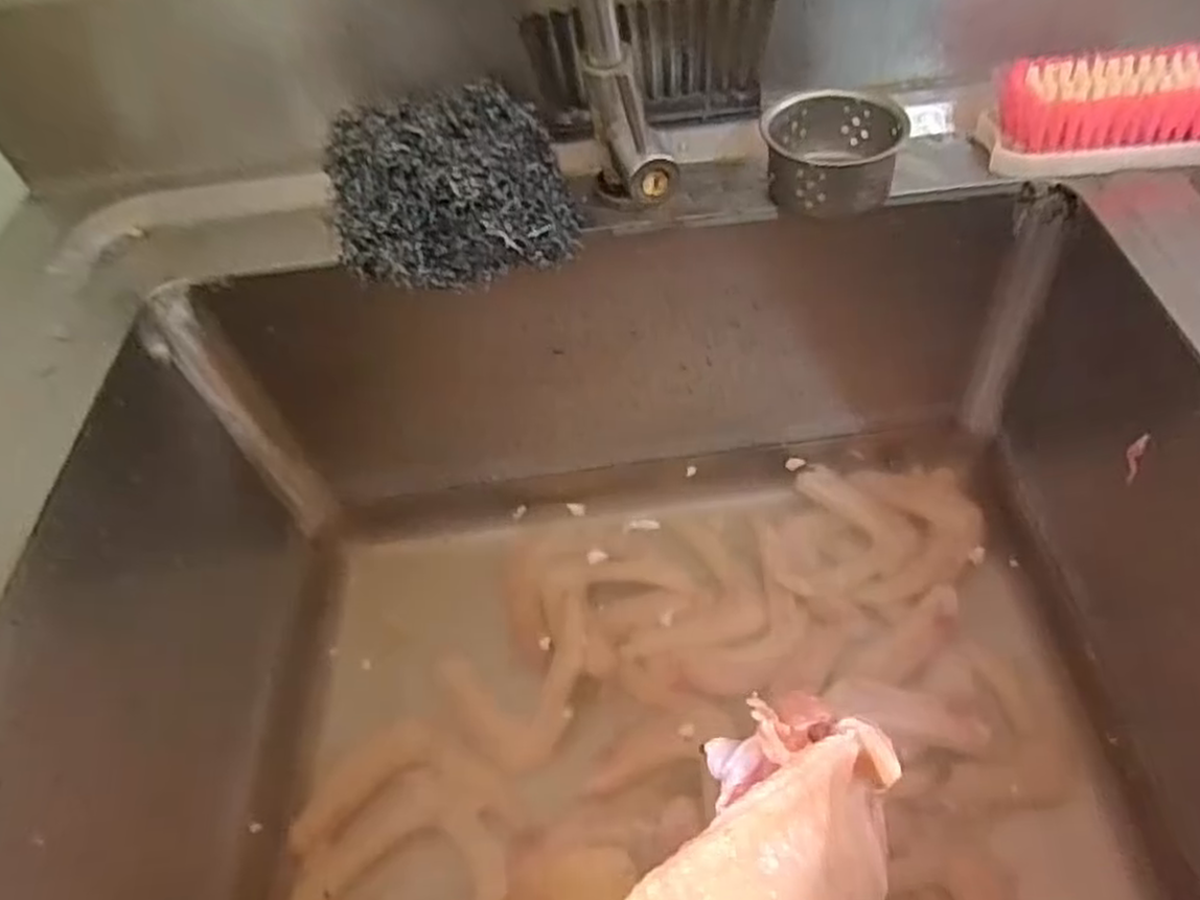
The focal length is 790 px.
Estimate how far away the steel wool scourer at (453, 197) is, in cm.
41.0
